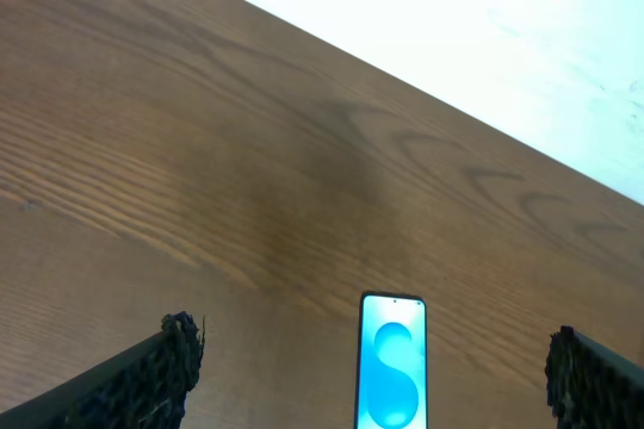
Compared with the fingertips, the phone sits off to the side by 1.7 centimetres to the right.
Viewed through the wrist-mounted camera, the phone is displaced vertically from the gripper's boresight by 25.4 centimetres down.
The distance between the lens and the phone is 38.9 centimetres.
